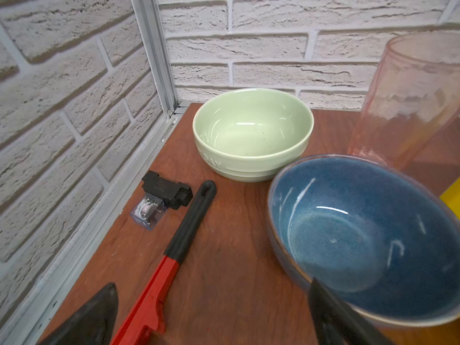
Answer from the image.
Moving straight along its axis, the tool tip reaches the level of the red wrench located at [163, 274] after 73 mm.
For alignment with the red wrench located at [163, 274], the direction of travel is left.
